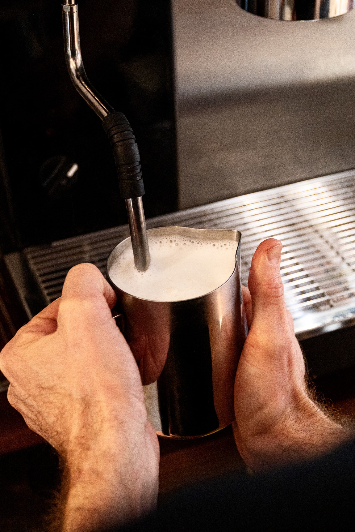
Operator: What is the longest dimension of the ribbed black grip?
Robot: 2.2 inches
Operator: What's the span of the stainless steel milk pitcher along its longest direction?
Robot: 5.1 inches
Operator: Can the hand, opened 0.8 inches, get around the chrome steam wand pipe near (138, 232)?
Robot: Yep
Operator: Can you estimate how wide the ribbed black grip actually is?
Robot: 0.6 inches
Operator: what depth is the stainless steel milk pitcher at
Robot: 18.4 inches
